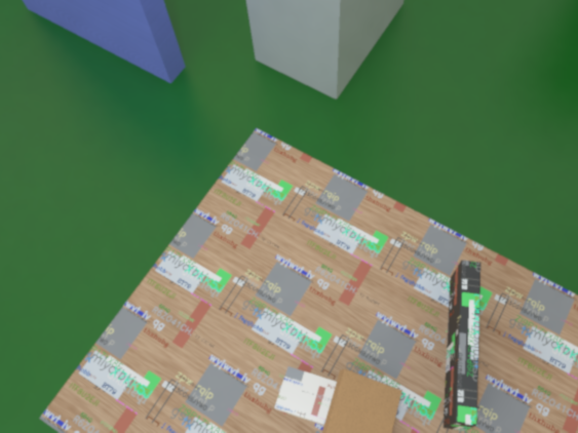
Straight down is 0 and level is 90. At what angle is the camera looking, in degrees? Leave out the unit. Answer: 23
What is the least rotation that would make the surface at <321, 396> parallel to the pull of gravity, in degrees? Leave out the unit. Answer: 90
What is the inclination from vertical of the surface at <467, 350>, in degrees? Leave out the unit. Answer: 90
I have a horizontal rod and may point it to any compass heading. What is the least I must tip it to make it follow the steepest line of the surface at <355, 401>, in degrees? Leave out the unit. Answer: 16
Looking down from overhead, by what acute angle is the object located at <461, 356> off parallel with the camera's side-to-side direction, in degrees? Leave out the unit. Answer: 81
